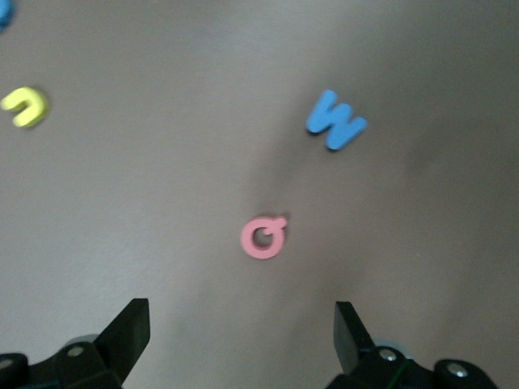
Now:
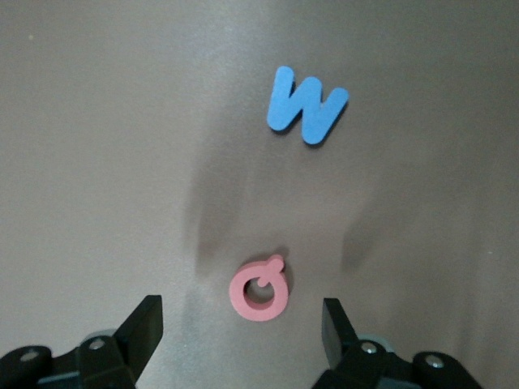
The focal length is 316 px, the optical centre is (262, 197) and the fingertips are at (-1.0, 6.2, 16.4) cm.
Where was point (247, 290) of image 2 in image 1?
[254, 234]
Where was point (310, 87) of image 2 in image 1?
[342, 110]
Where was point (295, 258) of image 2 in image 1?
[295, 222]
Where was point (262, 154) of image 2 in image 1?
[294, 145]
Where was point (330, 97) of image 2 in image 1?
[354, 121]
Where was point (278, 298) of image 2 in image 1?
[275, 245]
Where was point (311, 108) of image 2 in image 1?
[339, 124]
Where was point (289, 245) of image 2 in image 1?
[293, 212]
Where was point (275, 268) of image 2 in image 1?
[279, 225]
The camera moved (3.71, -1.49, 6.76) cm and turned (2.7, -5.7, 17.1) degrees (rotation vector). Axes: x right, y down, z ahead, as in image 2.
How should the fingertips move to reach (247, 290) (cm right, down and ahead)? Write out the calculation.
Match in image 1: (254, 234)
Lens distortion: small
With the camera's turn undone = (254, 234) rotated by (-2.7, 5.7, -17.1) degrees = (299, 245)
Disparity in x = 299 − 247 = 52 px
Pixels from centre = 299 − 262 = 37 px
Depth = (focal length × move right − pixels from centre × move ahead) / disparity = (316 × 3.71 − 37 × 6.76) / 52 = (1172.36 − 250.12) / 52 = 922.24 / 52 = 17.7 cm
Right of the camera = (x − centre x) × depth / focal length = (247 − 262) × 17.7 / 316 = -0.8 cm
Down from the camera = (y − centre y) × depth / focal length = (290 − 197) × 17.7 / 316 = 5.2 cm
From the fingertips = (right, down, depth) − fingertips = (-0.8, 5.2, 17.7) − (-1.0, 6.2, 16.4) = (0.2, -1.0, 1.3) cm
Would closing now pinch that exact spot? maybe
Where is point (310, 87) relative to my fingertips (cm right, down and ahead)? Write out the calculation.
Match in image 1: (342, 110)
Lens distortion: small
With the camera's turn undone = (342, 110) rotated by (-2.7, 5.7, -17.1) degrees = (347, 99)
Disparity in x = 347 − 310 = 37 px
Pixels from centre = 347 − 262 = 85 px
Depth = (focal length × move right − pixels from centre × move ahead) / disparity = (316 × 3.71 − 85 × 6.76) / 37 = (1172.36 − 574.6) / 37 = 597.76 / 37 = 16.2 cm
Right of the camera = (x − centre x) × depth / focal length = (310 − 262) × 16.2 / 316 = 2.5 cm
Down from the camera = (y − centre y) × depth / focal length = (87 − 197) × 16.2 / 316 = -5.6 cm
From the fingertips = (right, down, depth) − fingertips = (2.5, -5.6, 16.2) − (-1.0, 6.2, 16.4) = (3.5, -11.8, -0.2) cm
Would closing now pinch that exact spot? no
